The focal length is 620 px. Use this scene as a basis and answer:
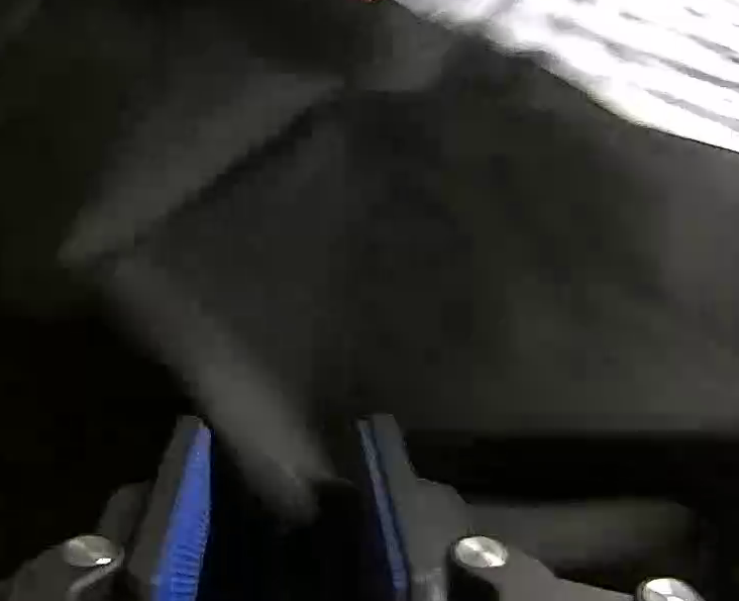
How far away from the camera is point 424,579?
73 millimetres

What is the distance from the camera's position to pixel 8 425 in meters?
0.164

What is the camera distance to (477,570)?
7.4cm

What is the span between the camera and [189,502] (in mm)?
90

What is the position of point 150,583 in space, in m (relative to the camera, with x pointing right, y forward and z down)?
(-0.025, 0.066, 0.035)

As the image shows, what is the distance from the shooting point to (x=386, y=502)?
0.090m

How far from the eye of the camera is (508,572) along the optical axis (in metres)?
0.074

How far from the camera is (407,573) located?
0.074 metres

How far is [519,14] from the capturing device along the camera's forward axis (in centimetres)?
23.6

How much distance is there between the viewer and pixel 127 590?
67mm
